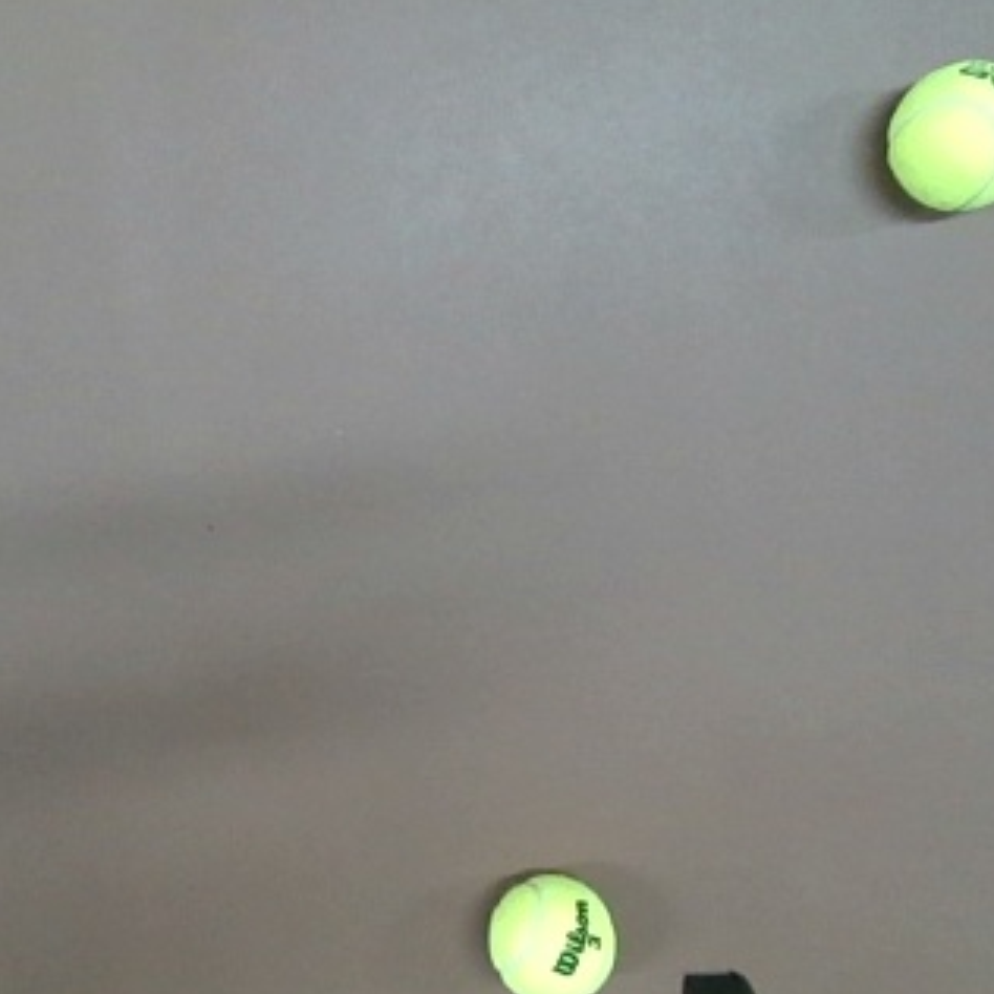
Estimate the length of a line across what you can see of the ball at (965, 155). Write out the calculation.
Real size ≈ 6.5 cm
Opposite edges: (965, 61), (965, 209)
Size in pixels = 209 − 61 = 148 px
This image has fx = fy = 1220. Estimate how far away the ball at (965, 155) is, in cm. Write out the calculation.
Distance = focal length × real size / size in pixels = 1220 × 6.5 / 148 = 53.6 cm
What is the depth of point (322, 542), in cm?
64.8
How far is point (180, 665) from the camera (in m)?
0.663
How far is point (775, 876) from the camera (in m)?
0.685
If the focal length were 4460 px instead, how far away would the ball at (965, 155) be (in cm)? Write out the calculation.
Distance = focal length × real size / size in pixels = 4460 × 6.5 / 148 = 195.9 cm
